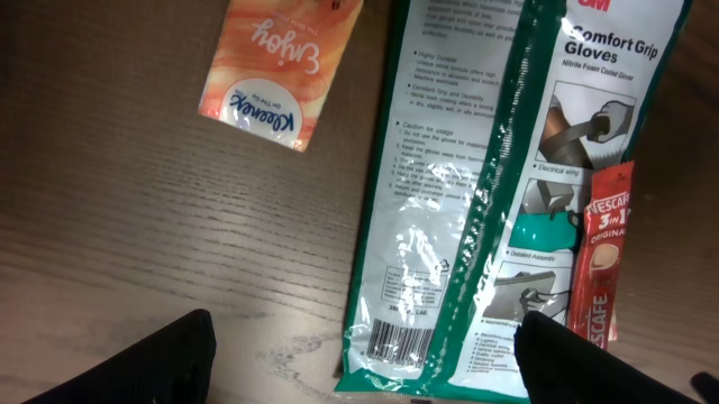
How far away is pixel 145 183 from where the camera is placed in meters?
0.192

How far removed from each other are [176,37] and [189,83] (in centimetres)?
2.2

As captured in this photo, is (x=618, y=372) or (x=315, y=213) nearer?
(x=618, y=372)

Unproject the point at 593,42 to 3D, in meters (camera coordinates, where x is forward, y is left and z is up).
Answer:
(0.169, -0.108, 0.075)

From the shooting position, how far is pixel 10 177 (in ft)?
0.595

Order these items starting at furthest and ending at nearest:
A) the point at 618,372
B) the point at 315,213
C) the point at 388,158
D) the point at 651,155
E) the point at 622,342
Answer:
the point at 622,342, the point at 651,155, the point at 315,213, the point at 388,158, the point at 618,372

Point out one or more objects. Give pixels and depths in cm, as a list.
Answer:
- tissue pack (281, 67): 16.0 cm

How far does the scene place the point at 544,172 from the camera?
7.17 inches

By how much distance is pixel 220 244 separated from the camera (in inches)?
8.21

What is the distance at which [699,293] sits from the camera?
27.8 centimetres

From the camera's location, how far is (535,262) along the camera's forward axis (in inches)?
7.76

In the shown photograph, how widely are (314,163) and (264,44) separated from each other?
0.068 m

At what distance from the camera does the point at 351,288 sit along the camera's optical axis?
230 mm

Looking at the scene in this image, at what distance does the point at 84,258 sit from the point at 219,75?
0.431 feet

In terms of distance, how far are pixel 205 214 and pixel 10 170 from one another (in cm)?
9.4

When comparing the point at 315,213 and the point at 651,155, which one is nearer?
the point at 315,213

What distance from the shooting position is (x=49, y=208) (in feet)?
0.618

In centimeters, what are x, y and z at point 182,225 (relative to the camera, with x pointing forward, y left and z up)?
(20.2, 10.0, -1.3)
